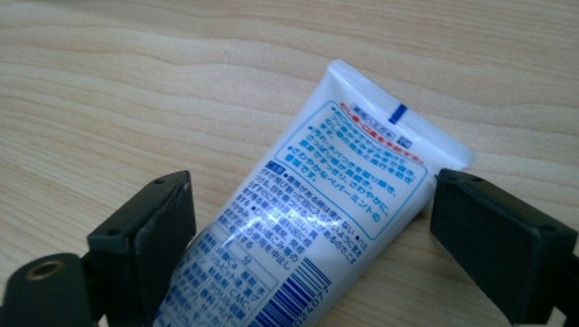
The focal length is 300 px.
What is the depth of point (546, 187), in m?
0.103
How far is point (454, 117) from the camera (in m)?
0.113
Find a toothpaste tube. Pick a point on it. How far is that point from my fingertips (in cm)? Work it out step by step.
Where the fingertips would meet: at (312, 180), depth: about 11.2 cm
Toothpaste tube: at (321, 225), depth: about 8.8 cm
Ahead = object depth - fingertip depth = 8.8 - 11.2 = -2.4 cm
Right of the fingertips: about 0.1 cm
Down from the fingertips: about 1.2 cm
Distance = sqrt(ahead^2 + right^2 + down^2) = sqrt((-2.4)^2 + 0.1^2 + 1.2^2) = 2.7 cm
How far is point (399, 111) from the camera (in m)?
0.106
